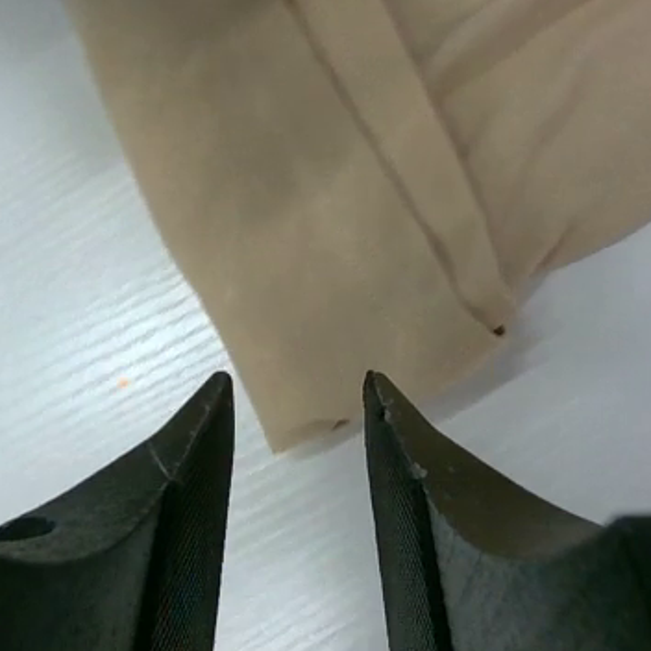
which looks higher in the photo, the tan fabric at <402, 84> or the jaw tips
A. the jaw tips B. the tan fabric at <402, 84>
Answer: B
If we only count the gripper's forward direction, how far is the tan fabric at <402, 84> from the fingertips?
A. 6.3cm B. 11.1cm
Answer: B
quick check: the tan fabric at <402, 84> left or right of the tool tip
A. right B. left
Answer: A
